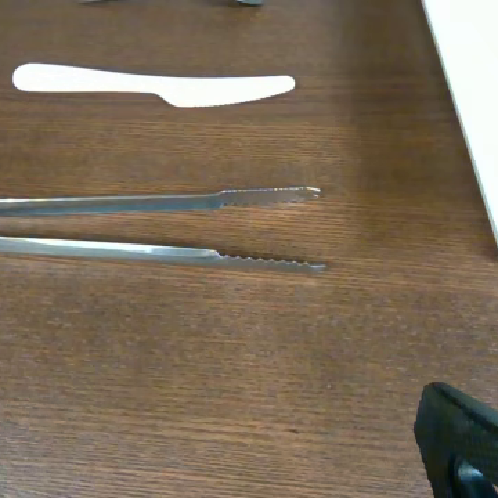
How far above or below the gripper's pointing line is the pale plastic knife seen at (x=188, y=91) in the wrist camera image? up 1.5 inches
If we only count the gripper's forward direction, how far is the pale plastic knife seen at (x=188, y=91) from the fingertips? ~8.3 inches
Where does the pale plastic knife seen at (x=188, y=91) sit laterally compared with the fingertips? left 0.4 inches
